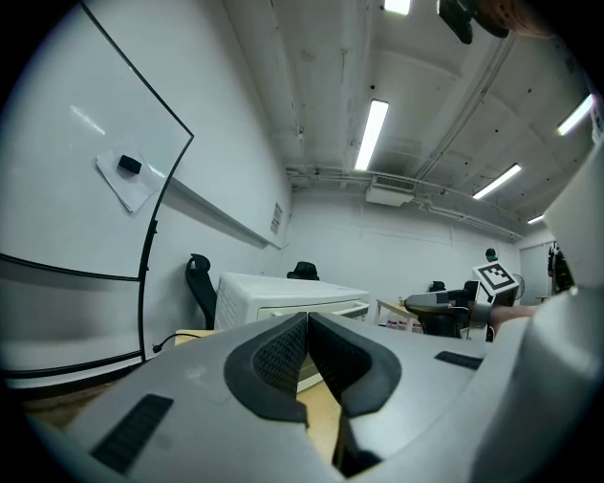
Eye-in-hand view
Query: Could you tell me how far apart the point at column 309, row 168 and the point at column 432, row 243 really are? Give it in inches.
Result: 128.7
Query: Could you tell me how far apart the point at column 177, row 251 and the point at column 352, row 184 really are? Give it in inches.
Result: 140.7
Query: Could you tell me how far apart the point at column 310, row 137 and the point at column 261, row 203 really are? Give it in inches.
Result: 55.9
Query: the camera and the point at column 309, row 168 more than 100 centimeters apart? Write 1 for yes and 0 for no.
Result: 1
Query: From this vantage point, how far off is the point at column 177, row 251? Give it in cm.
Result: 96.9
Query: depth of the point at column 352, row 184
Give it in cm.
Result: 331.7
